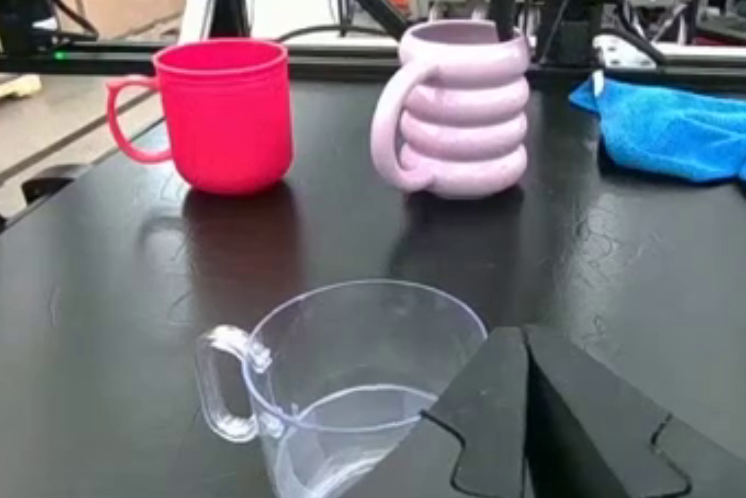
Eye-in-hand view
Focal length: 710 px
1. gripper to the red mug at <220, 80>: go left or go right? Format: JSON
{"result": "left"}
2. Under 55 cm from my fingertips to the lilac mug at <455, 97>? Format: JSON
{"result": true}
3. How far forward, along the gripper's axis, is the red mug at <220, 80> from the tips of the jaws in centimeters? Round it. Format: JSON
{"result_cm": 35}
